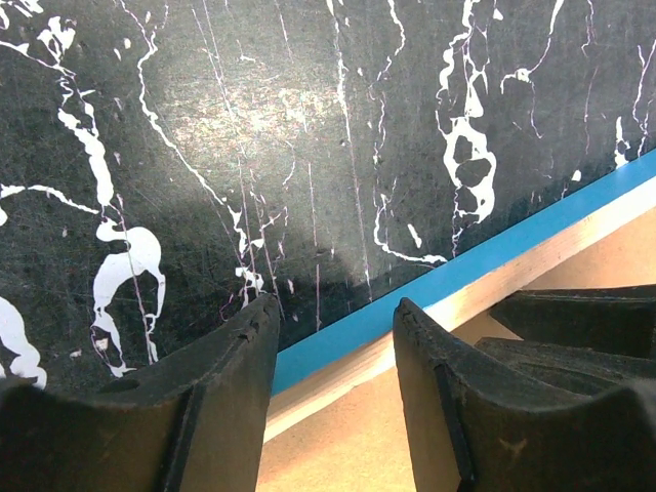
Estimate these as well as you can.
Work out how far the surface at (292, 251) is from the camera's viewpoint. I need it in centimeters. 15.0
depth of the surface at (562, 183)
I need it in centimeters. 19.6
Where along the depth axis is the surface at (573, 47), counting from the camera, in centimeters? 18.0
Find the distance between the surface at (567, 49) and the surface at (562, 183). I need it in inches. 2.2
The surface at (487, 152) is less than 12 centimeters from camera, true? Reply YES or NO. NO
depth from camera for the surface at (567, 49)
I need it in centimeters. 17.9
